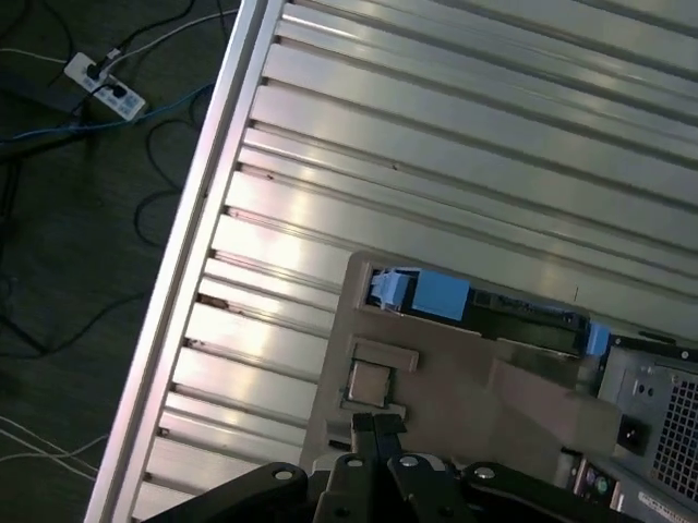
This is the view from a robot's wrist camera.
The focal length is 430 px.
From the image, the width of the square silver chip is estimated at three centimetres.
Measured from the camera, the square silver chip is thirty-six centimetres away.
